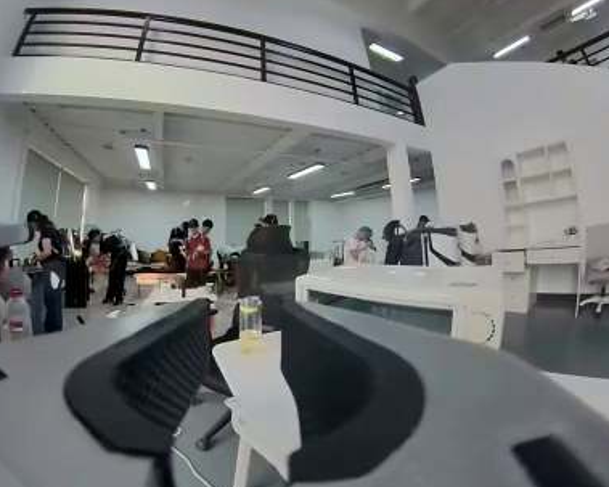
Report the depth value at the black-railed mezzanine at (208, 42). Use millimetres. The black-railed mezzanine at (208, 42) sits 2121 millimetres from the camera.
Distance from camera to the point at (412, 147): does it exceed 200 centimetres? Yes
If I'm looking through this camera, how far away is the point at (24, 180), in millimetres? The estimated depth of the point at (24, 180) from the camera is 1913 millimetres.
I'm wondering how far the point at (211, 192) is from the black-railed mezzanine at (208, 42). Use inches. The distance from the black-railed mezzanine at (208, 42) to the point at (211, 192) is 167.1 inches.
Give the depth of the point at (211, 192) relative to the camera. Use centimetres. The distance between the lens and the point at (211, 192) is 598.2 centimetres.
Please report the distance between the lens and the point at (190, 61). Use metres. From where the picture was taken, the point at (190, 61) is about 2.053 metres away.
